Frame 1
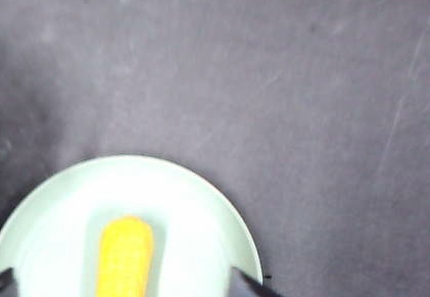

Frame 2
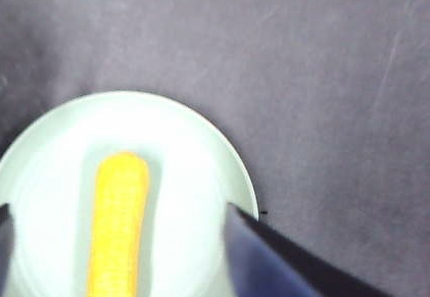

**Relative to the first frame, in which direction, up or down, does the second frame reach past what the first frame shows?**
Down

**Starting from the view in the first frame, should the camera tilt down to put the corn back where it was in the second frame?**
Yes

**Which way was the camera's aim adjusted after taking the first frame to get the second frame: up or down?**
Down

